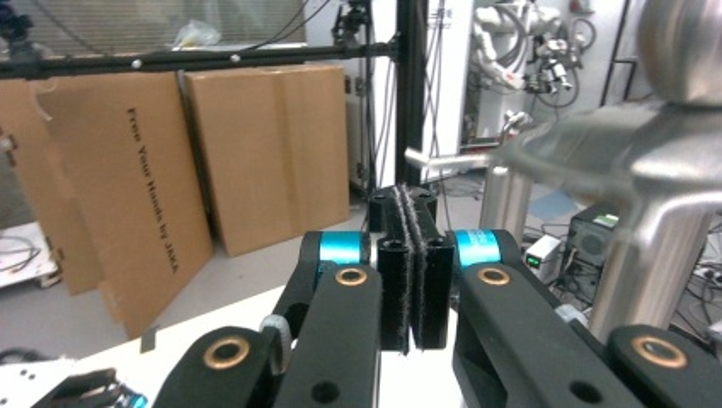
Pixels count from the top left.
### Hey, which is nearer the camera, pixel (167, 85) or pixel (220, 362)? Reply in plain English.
Between pixel (167, 85) and pixel (220, 362), the one more in the foreground is pixel (220, 362).

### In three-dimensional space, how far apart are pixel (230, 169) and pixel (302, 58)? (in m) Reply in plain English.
From pixel (230, 169) to pixel (302, 58) it is 0.75m.

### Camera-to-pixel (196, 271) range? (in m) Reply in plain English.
The depth of pixel (196, 271) is 1.74m.

